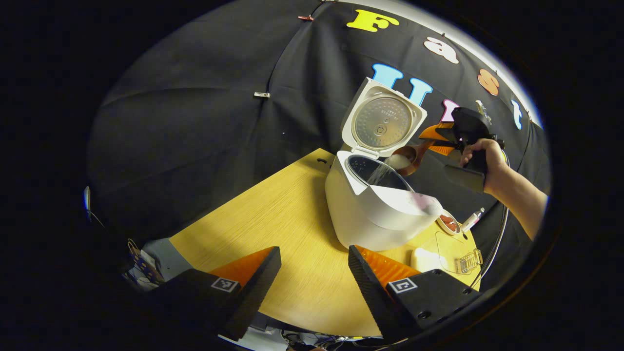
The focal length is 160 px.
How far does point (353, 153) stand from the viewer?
0.487 m

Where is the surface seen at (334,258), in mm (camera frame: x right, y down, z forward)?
(51, 204, 306)

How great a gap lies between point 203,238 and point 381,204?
346mm

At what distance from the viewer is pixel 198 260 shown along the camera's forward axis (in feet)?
0.635

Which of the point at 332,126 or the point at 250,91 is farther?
the point at 332,126

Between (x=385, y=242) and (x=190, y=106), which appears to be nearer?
(x=385, y=242)

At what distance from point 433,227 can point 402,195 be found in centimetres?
51.0

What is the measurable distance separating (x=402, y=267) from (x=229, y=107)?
2.737 ft

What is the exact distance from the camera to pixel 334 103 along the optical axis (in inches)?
29.20

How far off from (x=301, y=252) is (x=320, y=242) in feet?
0.193

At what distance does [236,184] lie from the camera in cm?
94.7

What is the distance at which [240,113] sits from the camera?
2.221 feet

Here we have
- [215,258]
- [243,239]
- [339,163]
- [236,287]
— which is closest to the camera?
[236,287]

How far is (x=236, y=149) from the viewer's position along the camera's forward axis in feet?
2.655

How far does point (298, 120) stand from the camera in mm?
827

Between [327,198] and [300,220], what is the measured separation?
112 millimetres

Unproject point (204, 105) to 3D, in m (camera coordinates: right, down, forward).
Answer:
(-0.459, -0.356, 0.471)

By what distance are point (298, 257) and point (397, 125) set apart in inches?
19.72

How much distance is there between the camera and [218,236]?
10.28 inches

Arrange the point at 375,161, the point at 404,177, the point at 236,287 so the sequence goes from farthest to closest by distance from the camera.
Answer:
the point at 404,177 → the point at 375,161 → the point at 236,287

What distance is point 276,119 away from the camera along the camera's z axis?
84.0 cm

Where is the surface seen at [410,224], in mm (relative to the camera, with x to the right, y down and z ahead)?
(189, 101, 244)

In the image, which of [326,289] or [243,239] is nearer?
[326,289]
